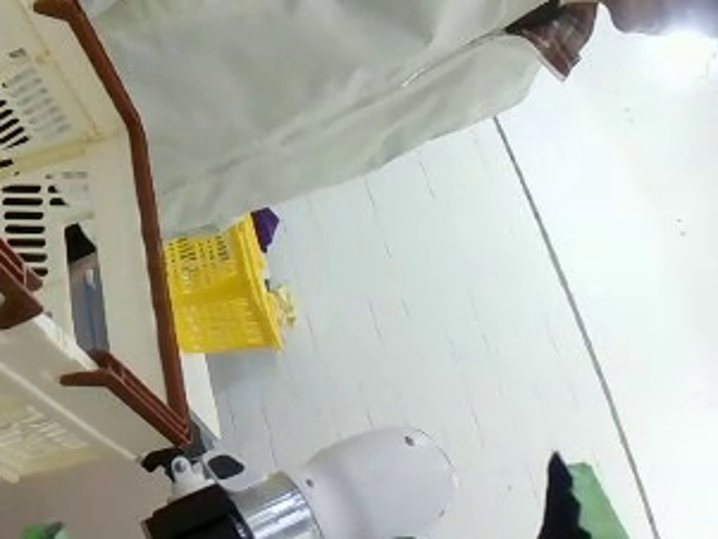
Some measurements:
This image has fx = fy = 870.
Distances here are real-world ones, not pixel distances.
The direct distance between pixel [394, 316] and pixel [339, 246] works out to 22 inches.
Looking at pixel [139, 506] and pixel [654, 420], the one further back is pixel [654, 420].
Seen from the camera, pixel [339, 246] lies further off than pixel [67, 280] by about 181 inches.
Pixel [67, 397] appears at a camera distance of 16 inches.
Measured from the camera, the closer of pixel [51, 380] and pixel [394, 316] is pixel [51, 380].
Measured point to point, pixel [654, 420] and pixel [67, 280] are 176 inches apart.
